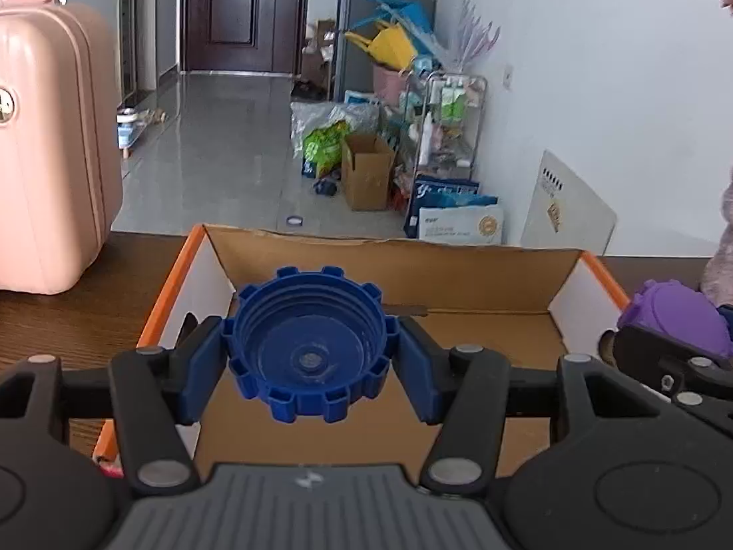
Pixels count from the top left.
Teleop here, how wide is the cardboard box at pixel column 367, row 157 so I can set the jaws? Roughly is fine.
0.2 metres
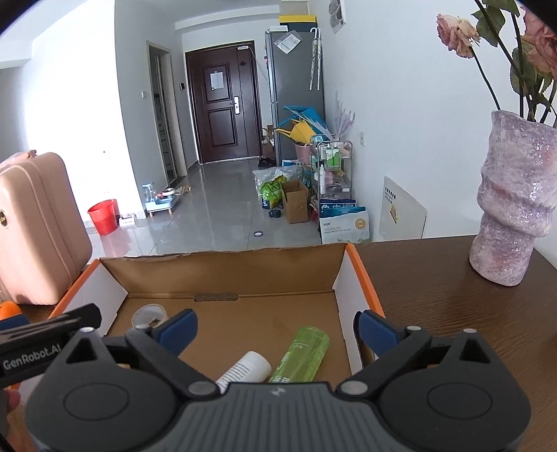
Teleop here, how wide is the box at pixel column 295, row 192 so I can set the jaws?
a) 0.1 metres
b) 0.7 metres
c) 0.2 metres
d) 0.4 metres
c
